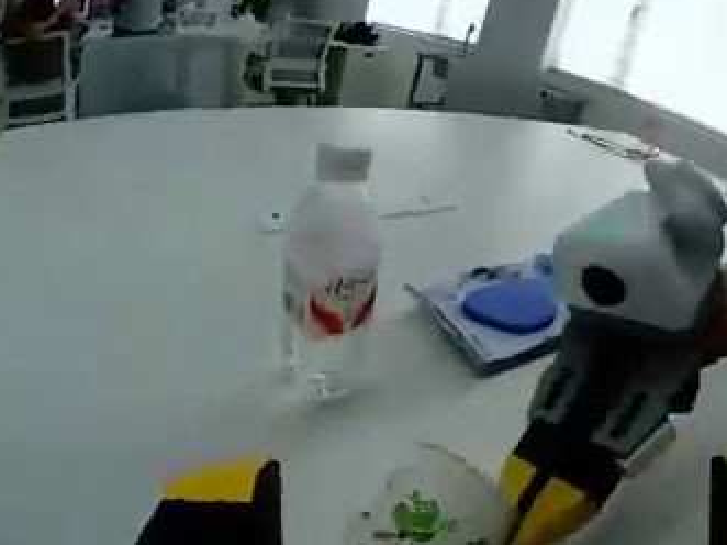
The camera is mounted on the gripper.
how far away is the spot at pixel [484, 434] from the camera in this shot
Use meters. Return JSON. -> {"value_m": 0.304}
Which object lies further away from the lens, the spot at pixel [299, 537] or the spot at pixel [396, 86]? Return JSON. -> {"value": "spot at pixel [396, 86]"}
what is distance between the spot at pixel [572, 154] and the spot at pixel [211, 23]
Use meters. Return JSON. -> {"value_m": 3.924}
